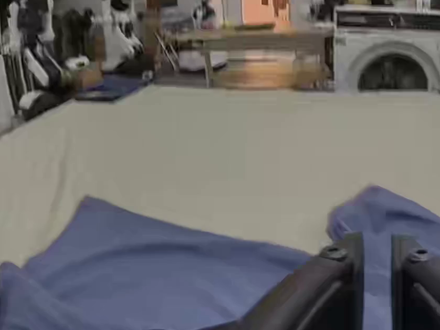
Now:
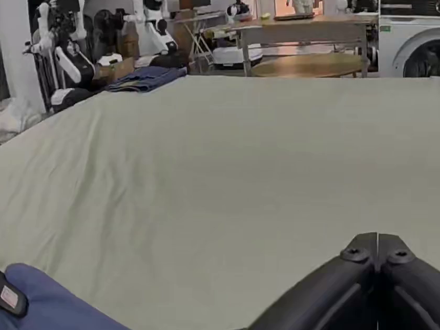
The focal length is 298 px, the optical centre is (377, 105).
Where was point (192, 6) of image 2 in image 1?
[159, 7]
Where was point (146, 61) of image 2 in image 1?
[112, 64]
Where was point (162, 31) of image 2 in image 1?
[128, 34]
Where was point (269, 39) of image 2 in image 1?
[233, 44]
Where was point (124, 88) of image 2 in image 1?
[92, 97]
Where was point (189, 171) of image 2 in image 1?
[153, 184]
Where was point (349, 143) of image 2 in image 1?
[294, 159]
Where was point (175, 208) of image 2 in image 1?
[141, 218]
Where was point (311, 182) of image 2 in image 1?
[257, 195]
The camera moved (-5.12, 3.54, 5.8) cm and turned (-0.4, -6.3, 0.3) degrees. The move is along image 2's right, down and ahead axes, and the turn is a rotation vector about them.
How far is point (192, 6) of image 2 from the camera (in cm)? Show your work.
Same point in image 1: (159, 7)
Lens distortion: too large to triangulate
Estimated depth ≈ 445.7 cm
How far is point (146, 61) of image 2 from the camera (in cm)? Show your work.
Same point in image 1: (112, 64)
Lens distortion: too large to triangulate
Estimated depth ≈ 294.5 cm
